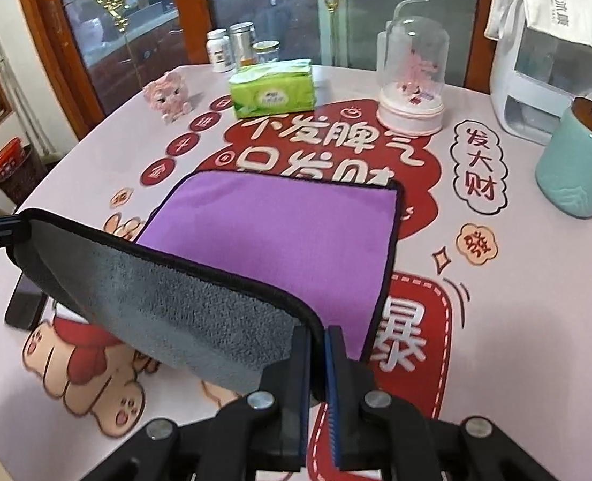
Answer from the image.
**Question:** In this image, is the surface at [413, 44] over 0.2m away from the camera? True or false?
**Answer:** true

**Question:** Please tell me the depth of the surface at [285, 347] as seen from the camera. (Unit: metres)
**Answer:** 0.122m

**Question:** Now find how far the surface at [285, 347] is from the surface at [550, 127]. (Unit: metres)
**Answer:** 0.557m

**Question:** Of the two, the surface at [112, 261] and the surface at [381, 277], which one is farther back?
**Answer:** the surface at [381, 277]

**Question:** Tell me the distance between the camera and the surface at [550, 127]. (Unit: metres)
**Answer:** 0.399m

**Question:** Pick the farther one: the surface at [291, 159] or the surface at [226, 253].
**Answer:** the surface at [291, 159]

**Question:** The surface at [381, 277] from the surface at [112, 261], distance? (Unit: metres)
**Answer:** 0.235m

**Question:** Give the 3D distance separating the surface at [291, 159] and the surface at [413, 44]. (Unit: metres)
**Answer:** 0.237m

